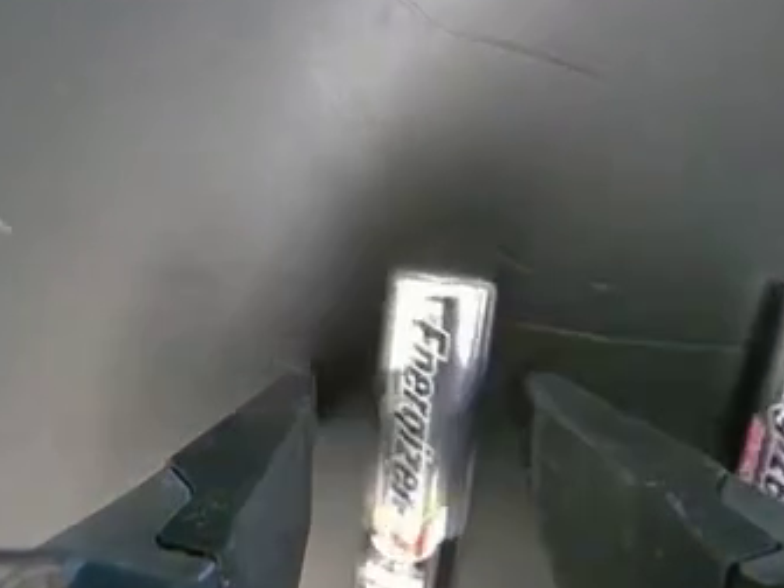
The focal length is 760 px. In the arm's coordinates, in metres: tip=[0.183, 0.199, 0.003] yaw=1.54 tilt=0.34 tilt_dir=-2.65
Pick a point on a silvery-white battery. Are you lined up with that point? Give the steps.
Silvery-white battery: pixel (437, 311)
Going straight down, the gripper lands at: (424, 412)
Error right in the image ≈ 0.003 m
Error up in the image ≈ 0.016 m
Image right, in the arm's axes = (cos(yaw), sin(yaw)) = (cos(1.54), sin(1.54)) = (0.031, 1.000)
Image up, in the arm's axes = (-sin(yaw), cos(yaw)) = (-1.000, 0.031)
Move = error right × image right + error up × image up = 0.003 × (0.031, 1.000) + 0.016 × (-1.000, 0.031) = (-0.016, 0.003) m
New position = tip + move = (0.183, 0.199) + (-0.016, 0.003) = (0.167, 0.202) m
Length of the move = √((-0.016)² + 0.003²) = 0.016 m
Lined up (within 0.02 m)? 0.016 < 0.02, so yes
